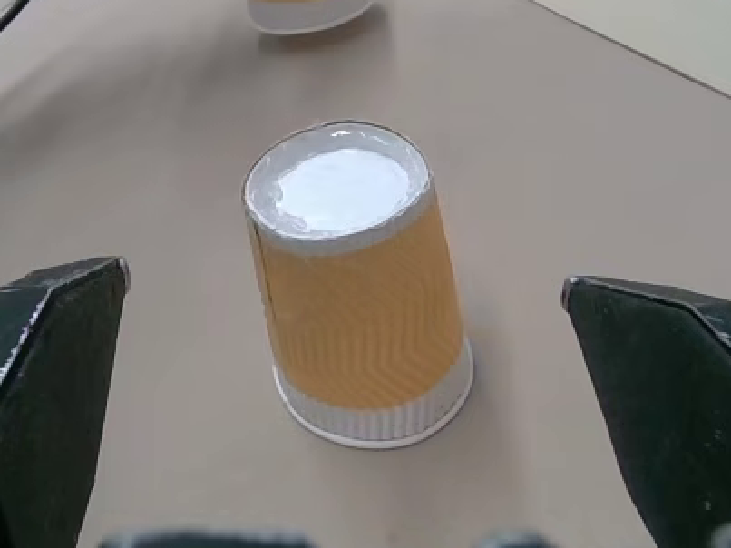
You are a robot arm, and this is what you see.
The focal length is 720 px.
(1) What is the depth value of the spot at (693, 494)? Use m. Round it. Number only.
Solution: 0.08
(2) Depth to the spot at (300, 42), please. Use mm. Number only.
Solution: 435
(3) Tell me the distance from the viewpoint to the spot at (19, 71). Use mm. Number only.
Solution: 458
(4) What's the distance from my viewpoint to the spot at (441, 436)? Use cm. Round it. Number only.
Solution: 24
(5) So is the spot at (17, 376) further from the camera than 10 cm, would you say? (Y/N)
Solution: N.
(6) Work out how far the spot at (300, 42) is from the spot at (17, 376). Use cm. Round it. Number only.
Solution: 40
